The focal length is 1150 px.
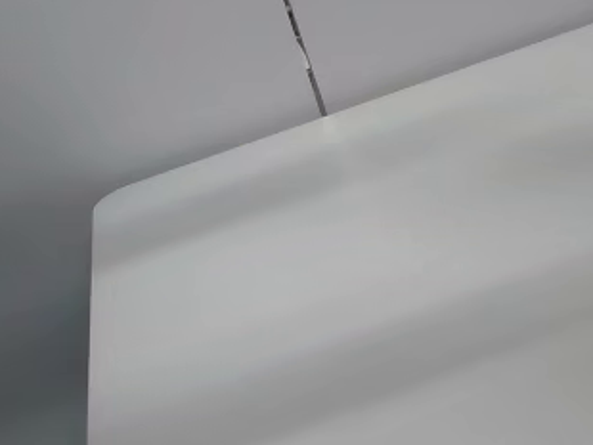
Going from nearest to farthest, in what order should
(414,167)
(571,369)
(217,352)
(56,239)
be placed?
1. (571,369)
2. (217,352)
3. (414,167)
4. (56,239)

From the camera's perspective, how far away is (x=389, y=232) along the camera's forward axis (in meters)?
0.702

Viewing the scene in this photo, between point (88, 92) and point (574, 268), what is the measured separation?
42.4 cm

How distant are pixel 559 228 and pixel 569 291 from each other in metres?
0.068

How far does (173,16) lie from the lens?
85.9 centimetres

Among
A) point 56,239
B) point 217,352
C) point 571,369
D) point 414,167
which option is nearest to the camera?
point 571,369

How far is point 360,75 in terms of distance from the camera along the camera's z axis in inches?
35.62

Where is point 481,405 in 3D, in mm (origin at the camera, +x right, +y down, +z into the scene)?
(83, 83, 523)

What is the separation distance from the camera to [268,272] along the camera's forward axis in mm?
705

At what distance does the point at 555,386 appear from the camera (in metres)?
0.518

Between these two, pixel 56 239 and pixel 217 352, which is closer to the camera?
pixel 217 352

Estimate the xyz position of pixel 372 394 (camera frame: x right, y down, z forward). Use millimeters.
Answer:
(36, 83, 559)

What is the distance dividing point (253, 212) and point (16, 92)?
21.1cm

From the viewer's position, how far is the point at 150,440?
58.7 cm

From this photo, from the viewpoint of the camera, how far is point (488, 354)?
0.558 meters

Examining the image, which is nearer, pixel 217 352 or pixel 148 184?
pixel 217 352

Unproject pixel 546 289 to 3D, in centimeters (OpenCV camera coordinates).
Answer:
(12.8, 3.5, 59.1)

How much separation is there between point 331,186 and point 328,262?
0.109 metres

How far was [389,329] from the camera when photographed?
0.605 meters

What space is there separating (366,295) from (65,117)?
0.337 meters

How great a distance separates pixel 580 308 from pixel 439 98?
0.335 meters

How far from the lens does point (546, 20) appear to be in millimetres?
909

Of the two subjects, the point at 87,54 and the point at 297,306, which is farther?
the point at 87,54
